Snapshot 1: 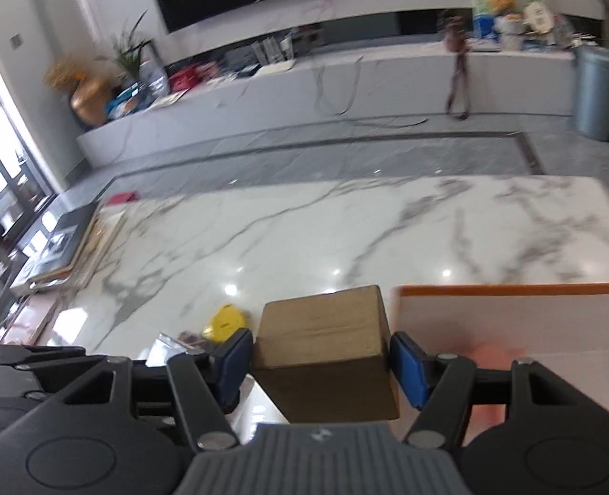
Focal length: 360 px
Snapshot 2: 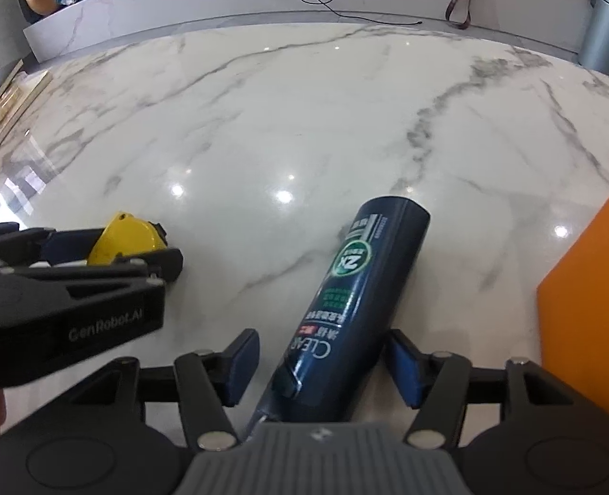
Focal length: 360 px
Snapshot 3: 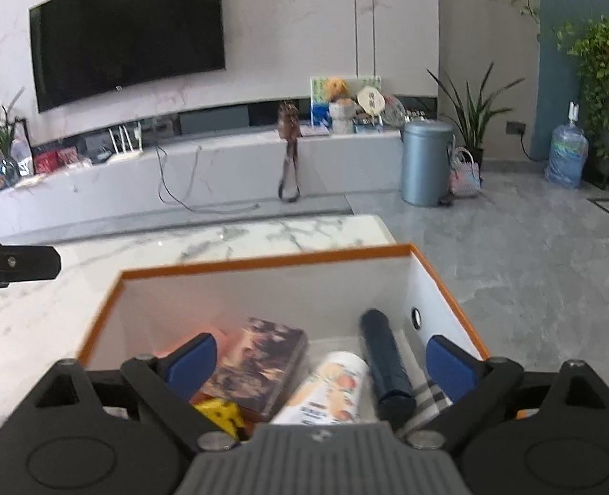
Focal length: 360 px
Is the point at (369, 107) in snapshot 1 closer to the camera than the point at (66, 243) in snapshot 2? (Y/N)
N.
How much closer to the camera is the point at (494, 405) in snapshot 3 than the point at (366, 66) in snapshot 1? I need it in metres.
1.37
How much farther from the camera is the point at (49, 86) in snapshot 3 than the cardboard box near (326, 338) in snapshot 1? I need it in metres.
1.36
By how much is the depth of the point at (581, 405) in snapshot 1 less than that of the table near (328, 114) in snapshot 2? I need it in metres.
0.20
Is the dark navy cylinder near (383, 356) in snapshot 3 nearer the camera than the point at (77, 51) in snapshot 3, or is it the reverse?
dark navy cylinder near (383, 356) in snapshot 3
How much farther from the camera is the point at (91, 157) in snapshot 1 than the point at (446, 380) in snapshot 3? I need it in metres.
2.17
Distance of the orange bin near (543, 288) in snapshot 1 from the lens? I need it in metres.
0.23
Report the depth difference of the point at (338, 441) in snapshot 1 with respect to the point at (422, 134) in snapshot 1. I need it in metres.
-1.36
